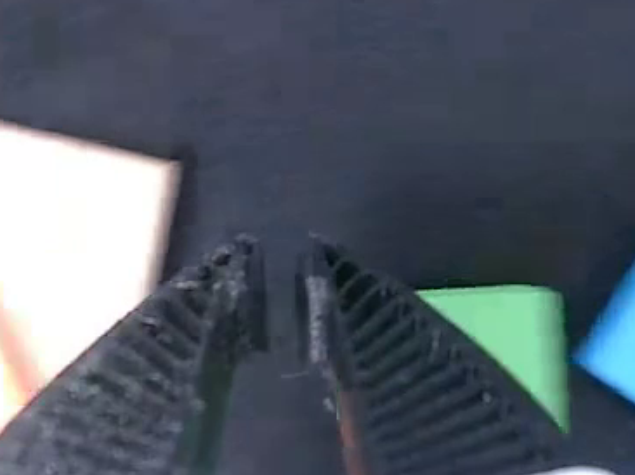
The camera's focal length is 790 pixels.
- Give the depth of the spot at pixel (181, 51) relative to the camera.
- 0.153 m
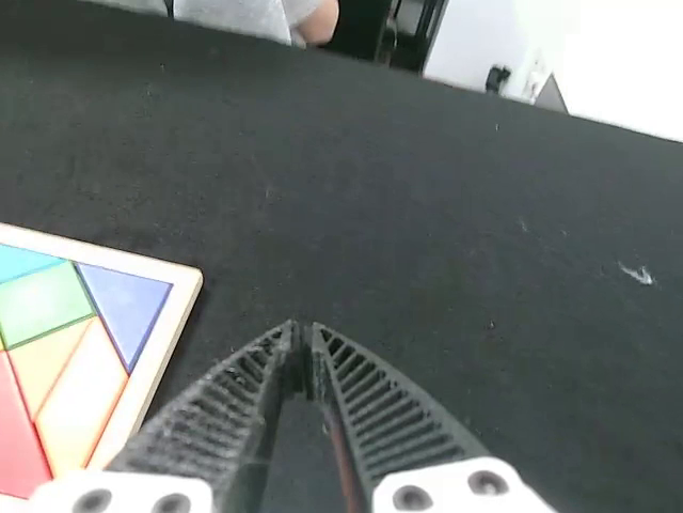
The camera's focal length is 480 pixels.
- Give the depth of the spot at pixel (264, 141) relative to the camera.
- 0.304 m
